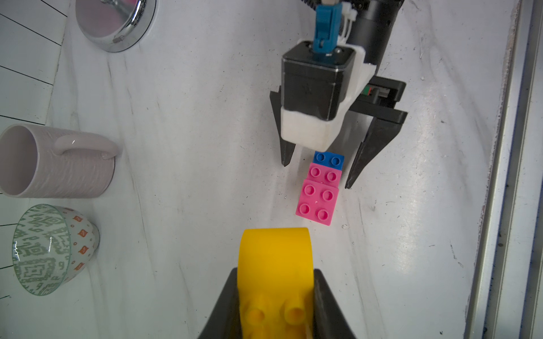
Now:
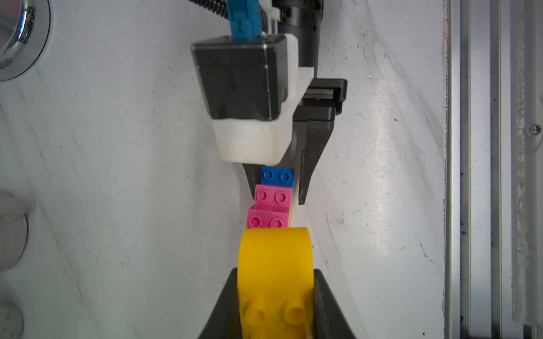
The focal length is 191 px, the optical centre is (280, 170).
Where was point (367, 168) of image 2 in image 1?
[407, 164]
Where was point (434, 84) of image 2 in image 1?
[489, 92]
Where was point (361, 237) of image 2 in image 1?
[390, 227]
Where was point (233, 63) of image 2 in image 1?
moved
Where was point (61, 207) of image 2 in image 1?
[140, 155]
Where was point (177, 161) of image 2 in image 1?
[234, 132]
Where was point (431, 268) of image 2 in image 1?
[459, 271]
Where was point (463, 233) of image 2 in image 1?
[500, 245]
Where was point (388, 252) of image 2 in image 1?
[415, 246]
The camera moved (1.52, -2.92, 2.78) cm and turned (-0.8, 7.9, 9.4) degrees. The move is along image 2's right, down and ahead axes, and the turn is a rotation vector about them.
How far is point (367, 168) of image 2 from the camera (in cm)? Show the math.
Match in image 1: (407, 164)
Lens distortion: small
Without the rotation = (407, 164) rotated by (0.8, -7.9, -9.4) degrees = (370, 145)
Shift in y = 145 − 168 = -23 px
Pixels from centre = 145 − 170 = -25 px
Depth = (focal length × move down − pixels from centre × move ahead) / shift = (191 × (-2.92) − (-25) × 2.78) / (-23) = (-557.72 − (-69.5)) / (-23) = -488.22 / (-23) = 21.2 cm
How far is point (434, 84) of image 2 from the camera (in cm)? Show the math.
Match in image 1: (489, 92)
Lens distortion: small, but non-square pixels can throw off triangulation
Depth ≈ 20.3 cm
